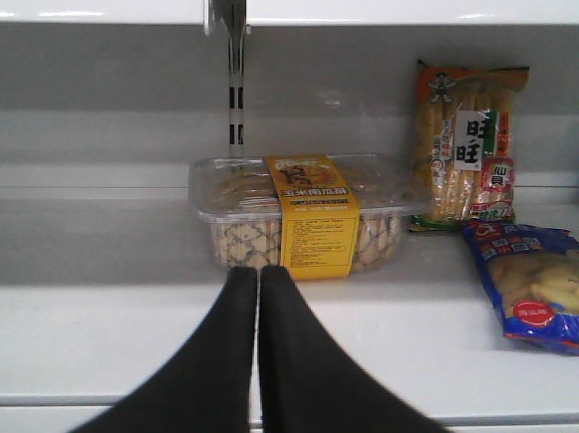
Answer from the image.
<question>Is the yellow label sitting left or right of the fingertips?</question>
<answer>The yellow label? right.</answer>
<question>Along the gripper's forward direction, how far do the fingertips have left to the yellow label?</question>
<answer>Around 0.311 m forward.</answer>
